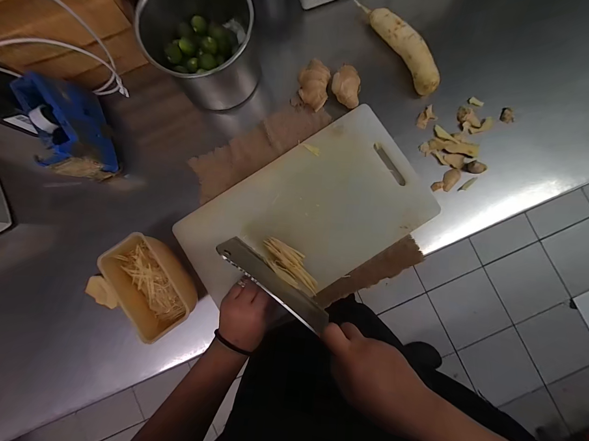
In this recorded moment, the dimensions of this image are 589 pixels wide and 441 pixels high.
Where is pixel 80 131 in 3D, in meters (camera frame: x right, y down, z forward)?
(-0.311, -0.130, 0.362)

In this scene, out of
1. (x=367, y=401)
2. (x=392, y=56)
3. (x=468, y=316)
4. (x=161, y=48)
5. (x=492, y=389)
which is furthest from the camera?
(x=492, y=389)

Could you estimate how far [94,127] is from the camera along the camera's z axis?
0.39 meters

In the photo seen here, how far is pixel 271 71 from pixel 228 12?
4.99 inches

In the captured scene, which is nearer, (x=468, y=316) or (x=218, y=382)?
(x=218, y=382)

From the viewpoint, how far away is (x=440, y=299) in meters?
1.20

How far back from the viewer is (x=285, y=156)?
393mm

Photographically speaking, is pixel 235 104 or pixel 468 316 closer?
pixel 235 104

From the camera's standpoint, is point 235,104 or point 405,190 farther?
point 235,104

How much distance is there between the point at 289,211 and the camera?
1.274 ft

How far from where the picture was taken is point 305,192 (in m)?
0.39

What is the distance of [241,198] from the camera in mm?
391

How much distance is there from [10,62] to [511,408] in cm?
206.1

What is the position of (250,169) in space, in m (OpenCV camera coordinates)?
(-0.071, -0.083, 0.407)

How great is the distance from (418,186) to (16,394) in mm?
1101

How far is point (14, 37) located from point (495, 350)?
1984 millimetres

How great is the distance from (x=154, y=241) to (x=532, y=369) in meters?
1.79

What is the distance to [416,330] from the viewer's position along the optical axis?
48.20 inches

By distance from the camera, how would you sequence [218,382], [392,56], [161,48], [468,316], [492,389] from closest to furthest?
1. [218,382]
2. [161,48]
3. [392,56]
4. [468,316]
5. [492,389]

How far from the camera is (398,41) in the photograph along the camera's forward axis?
390 mm

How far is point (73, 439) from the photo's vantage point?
4.536 feet

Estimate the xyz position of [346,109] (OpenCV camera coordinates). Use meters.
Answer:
(0.086, -0.183, 0.409)

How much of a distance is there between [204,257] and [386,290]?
1.08m
